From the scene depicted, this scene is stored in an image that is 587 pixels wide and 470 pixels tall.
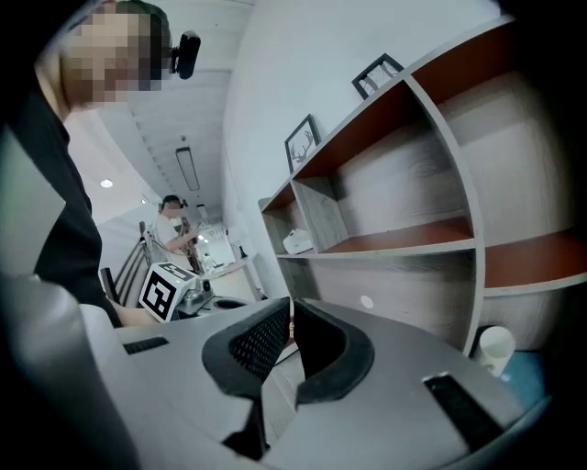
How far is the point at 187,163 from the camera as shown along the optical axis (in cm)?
155.8

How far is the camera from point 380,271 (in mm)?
341

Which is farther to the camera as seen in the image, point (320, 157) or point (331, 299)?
point (331, 299)

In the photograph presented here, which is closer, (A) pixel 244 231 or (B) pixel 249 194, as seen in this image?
(B) pixel 249 194

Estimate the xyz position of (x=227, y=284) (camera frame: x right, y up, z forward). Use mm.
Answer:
(-516, -399, 977)

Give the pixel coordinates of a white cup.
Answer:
[496, 349]

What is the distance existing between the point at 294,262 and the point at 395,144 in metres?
0.582

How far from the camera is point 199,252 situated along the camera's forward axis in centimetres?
337.9

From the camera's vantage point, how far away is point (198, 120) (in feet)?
4.211

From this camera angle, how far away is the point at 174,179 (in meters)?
2.098

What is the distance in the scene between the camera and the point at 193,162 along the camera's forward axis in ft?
6.449

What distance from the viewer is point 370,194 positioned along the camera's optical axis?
0.314 meters

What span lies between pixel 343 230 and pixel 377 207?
12.4 cm

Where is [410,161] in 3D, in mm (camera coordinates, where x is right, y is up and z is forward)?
(231, 143, 211)

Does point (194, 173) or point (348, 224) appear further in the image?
point (194, 173)

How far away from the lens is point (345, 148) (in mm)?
256

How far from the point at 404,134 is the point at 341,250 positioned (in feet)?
0.921

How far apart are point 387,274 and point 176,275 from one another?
0.453 metres
